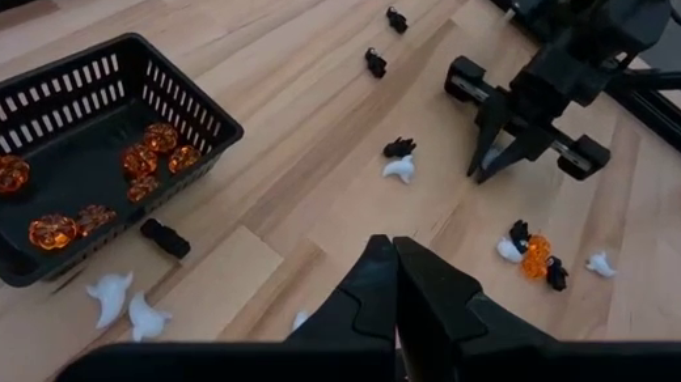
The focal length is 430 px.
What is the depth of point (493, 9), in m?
0.636
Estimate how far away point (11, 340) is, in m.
0.231
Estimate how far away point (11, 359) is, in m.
0.228
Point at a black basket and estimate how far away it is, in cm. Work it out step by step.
Pixel: (62, 117)
Edge pixels: (24, 75), (128, 226)
Size in the image = sqrt((128 - 24)**2 + (226 - 75)**2) = 183 px
Actual size ~ 11.2 cm
Distance = focal length * actual size / size in the image = 430 * 11.2 / 183 = 26.3 cm
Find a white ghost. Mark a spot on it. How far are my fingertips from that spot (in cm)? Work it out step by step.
Where the fingertips would meet: at (402, 259), depth ~ 11.0 cm
White ghost: at (108, 292), depth ~ 25.5 cm
Ahead = object depth - fingertip depth = 25.5 - 11.0 = 14.5 cm
Right of the fingertips ~ -16.5 cm
Down from the fingertips ~ 4.6 cm
Distance = sqrt(ahead**2 + right**2 + down**2) = sqrt(14.5**2 + (-16.5)**2 + 4.6**2) = 22.4 cm
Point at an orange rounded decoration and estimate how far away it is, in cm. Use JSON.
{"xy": [3, 173], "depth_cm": 26.3}
